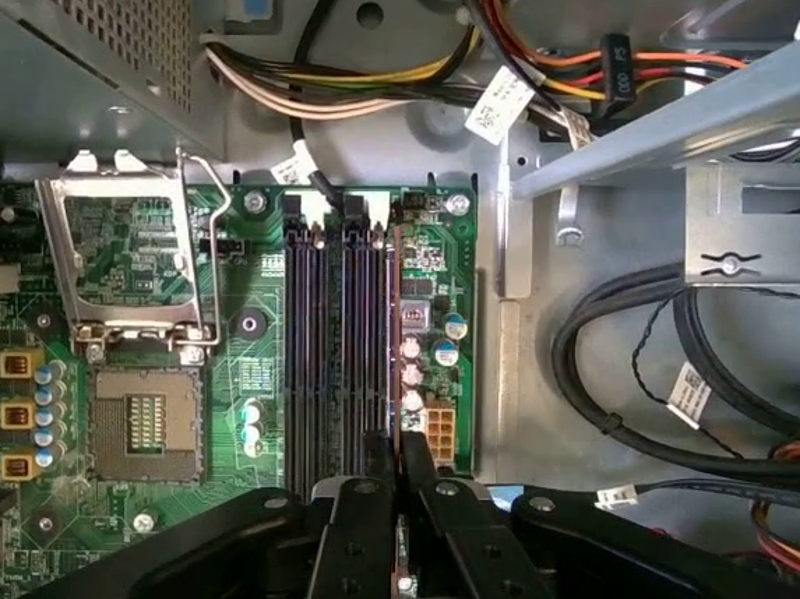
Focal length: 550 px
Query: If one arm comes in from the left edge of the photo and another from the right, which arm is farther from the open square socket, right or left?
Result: right
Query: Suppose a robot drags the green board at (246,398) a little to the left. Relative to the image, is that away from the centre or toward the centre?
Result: away from the centre
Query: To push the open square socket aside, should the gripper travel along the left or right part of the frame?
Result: left
